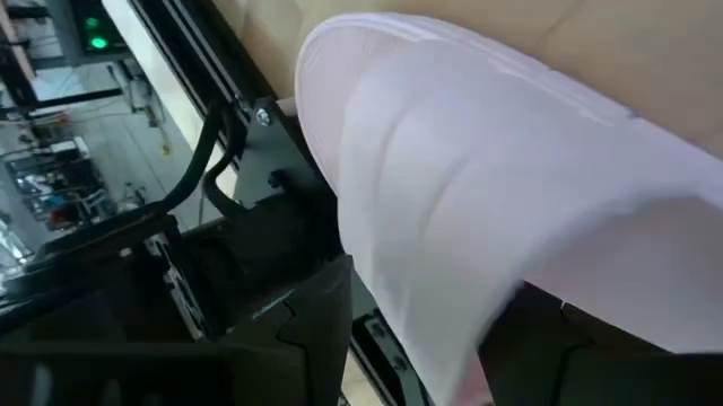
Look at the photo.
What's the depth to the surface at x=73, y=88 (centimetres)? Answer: 324.6
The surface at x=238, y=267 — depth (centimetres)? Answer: 17.2
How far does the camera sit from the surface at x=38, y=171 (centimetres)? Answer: 351.7
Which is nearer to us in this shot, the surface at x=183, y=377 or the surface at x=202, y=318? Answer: surface at x=183, y=377
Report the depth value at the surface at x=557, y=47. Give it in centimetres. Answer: 10.3
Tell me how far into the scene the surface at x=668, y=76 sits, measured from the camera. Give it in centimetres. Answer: 8.8
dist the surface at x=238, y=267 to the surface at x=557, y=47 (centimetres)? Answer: 15.3
